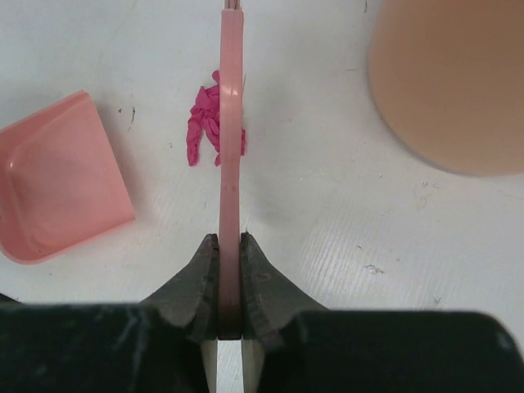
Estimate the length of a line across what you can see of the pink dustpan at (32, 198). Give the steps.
True span ≈ 13.6 cm
Edge pixels: (1, 130), (57, 253)
Span in pixels = √((57 − 1)² + (253 − 130)²) = 135 px
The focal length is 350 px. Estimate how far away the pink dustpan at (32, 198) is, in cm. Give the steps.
Depth = focal length × true span ÷ span in pixels = 350 × 13.6 ÷ 135 = 35.3 cm
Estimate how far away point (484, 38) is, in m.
0.330
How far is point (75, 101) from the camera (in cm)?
36.5
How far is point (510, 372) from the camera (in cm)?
3.2
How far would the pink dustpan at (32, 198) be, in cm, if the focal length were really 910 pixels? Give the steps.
Depth = focal length × true span ÷ span in pixels = 910 × 13.6 ÷ 135 = 91.7 cm
